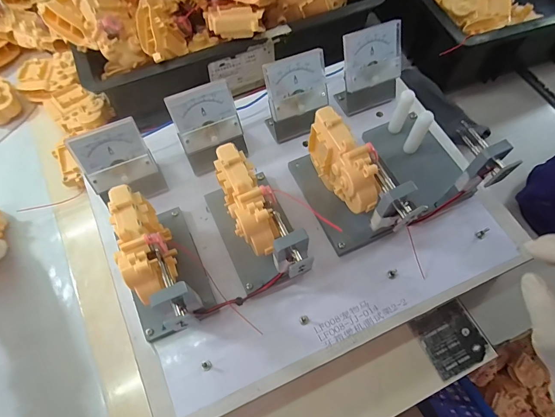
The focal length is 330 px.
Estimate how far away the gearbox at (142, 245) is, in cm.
29.7
